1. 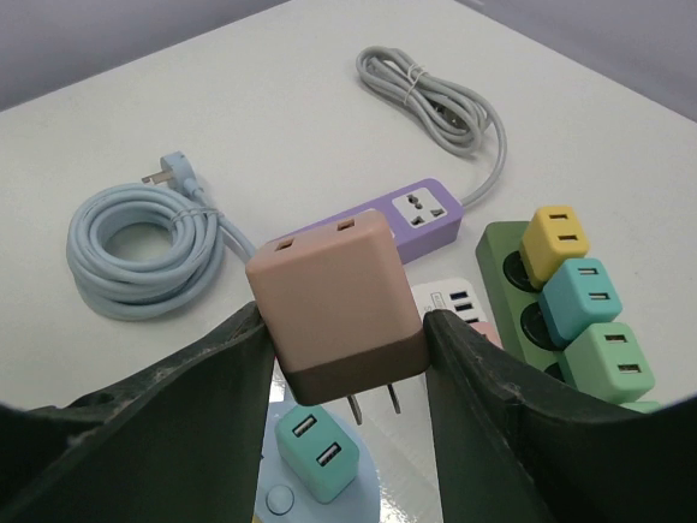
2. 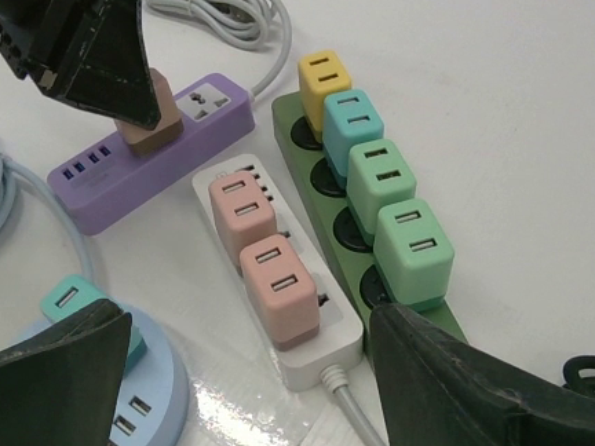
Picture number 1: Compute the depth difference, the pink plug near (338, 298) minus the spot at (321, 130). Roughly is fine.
-35 centimetres
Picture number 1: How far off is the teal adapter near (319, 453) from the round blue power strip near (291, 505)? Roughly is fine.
5 centimetres
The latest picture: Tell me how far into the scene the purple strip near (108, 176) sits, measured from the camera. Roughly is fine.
37 centimetres
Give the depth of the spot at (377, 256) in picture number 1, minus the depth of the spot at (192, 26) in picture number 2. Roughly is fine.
-41 centimetres
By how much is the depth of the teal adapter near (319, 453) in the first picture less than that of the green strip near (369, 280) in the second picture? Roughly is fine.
8 centimetres
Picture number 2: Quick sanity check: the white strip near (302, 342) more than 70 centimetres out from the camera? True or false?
false
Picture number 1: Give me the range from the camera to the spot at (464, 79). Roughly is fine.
52 centimetres
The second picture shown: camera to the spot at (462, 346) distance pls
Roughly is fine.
11 centimetres
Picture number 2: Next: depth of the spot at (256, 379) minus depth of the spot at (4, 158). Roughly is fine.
-10 centimetres
